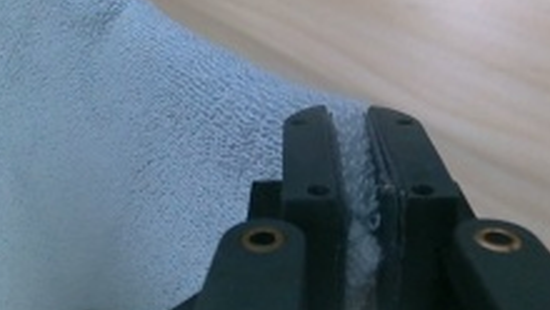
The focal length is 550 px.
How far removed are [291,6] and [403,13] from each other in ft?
0.24

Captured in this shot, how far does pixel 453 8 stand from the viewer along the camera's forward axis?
0.29 m

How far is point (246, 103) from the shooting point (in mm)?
175

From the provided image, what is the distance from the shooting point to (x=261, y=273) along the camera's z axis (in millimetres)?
65

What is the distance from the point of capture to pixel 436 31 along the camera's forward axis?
288mm

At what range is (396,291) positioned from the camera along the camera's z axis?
8.4 centimetres

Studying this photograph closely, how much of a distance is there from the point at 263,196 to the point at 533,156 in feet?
0.57

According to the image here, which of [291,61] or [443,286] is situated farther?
[291,61]

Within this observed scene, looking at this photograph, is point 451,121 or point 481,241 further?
point 451,121

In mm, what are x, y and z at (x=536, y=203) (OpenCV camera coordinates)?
(104, 19, 213)

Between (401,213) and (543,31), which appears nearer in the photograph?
(401,213)

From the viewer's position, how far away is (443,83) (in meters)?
0.27

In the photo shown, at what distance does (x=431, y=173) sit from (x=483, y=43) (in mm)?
214

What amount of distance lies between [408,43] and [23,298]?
0.722 ft

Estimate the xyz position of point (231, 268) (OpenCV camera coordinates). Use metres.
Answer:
(-0.005, 0.013, 0.066)

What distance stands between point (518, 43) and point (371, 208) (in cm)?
21.5

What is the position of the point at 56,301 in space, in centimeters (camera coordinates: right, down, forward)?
(-8.6, 5.8, 22.3)

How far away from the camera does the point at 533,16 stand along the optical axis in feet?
0.90

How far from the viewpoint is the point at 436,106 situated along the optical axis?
0.26 metres

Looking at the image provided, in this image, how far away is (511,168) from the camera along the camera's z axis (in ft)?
0.74

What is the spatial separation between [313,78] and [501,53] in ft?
0.32
